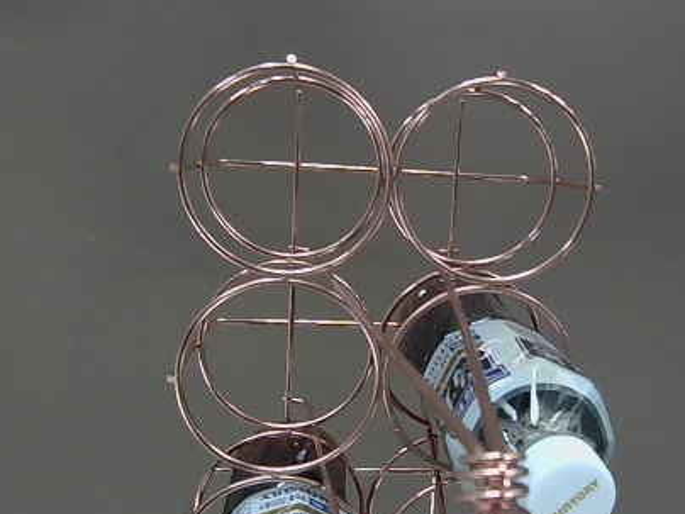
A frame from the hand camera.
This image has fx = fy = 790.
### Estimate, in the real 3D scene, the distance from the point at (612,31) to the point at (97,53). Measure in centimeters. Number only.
36.4

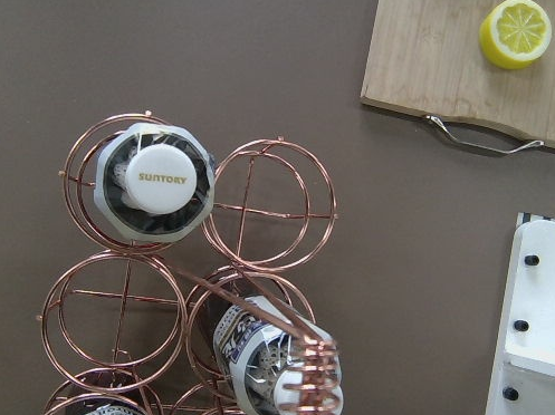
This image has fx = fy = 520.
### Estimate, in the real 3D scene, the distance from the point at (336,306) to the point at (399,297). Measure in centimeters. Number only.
5.8

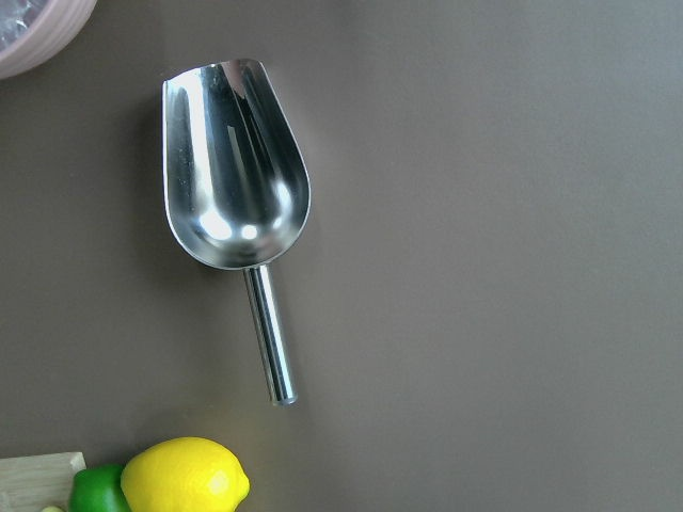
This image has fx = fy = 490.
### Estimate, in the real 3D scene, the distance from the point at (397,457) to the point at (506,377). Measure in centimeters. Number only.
10.9

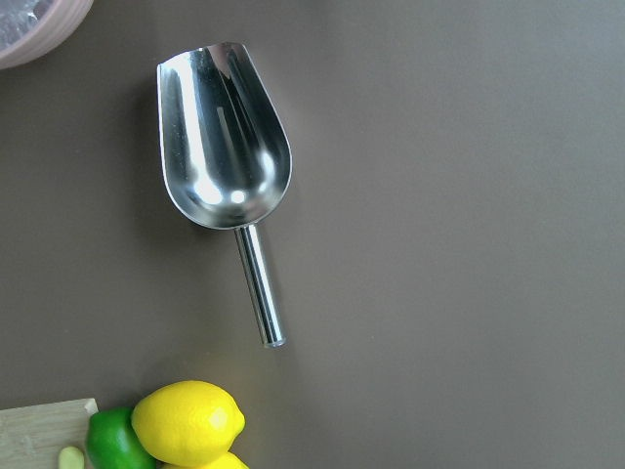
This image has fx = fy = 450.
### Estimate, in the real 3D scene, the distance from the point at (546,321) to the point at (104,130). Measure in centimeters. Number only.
41.6

